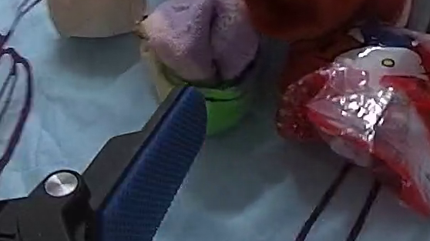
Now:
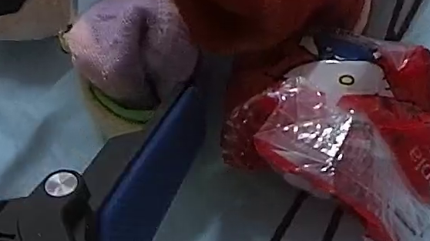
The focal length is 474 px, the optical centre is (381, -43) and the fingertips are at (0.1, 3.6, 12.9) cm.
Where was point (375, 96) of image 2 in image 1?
[412, 77]
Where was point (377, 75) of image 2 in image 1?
[414, 60]
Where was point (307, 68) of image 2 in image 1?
[354, 52]
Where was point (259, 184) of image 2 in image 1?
[309, 157]
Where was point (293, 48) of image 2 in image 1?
[342, 36]
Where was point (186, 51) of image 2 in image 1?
[249, 37]
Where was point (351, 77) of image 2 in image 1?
[392, 60]
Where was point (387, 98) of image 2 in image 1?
[422, 80]
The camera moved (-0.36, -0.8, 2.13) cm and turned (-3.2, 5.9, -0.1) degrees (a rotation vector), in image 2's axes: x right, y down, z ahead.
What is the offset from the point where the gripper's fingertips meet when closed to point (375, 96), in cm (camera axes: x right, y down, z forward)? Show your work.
Same point in image 1: (412, 77)
Lens distortion: small
Without the rotation = (412, 77) rotated by (3.2, -5.9, 0.1) degrees = (363, 49)
Parallax in y = 49 - 96 = -47 px
Pixels from centre = 49 - (-43) = 92 px
Depth = (focal length * move down - pixels from centre * move ahead) / parallax = (474 * (-0.8) - 92 * 2.13) / (-47) = (-379.2 - 195.96) / (-47) = -575.16 / (-47) = 12.2 cm
Right of the camera = (x - centre x) * depth / focal length = (375 - 381) * 12.2 / 474 = -0.2 cm
Down from the camera = (y - centre y) * depth / focal length = (96 - (-43)) * 12.2 / 474 = 3.6 cm
From the fingertips = (right, down, depth) - fingertips = (-0.2, 3.6, 12.2) - (0.1, 3.6, 12.9) = (-0.3, 0.0, -0.7) cm
If I closed now, would that point be between the fingertips? yes
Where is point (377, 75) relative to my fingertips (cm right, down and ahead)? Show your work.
Same point in image 1: (414, 60)
Lens distortion: small
Without the rotation = (414, 60) rotated by (3.2, -5.9, 0.1) degrees = (365, 32)
Parallax in y = 32 - 75 = -43 px
Pixels from centre = 32 - (-43) = 75 px
Depth = (focal length * move down - pixels from centre * move ahead) / parallax = (474 * (-0.8) - 75 * 2.13) / (-43) = (-379.2 - 159.75) / (-43) = -538.95 / (-43) = 12.5 cm
Right of the camera = (x - centre x) * depth / focal length = (377 - 381) * 12.5 / 474 = -0.1 cm
Down from the camera = (y - centre y) * depth / focal length = (75 - (-43)) * 12.5 / 474 = 3.1 cm
From the fingertips = (right, down, depth) - fingertips = (-0.1, 3.1, 12.5) - (0.1, 3.6, 12.9) = (-0.2, -0.5, -0.4) cm
If I closed now, would that point be between the fingertips? yes
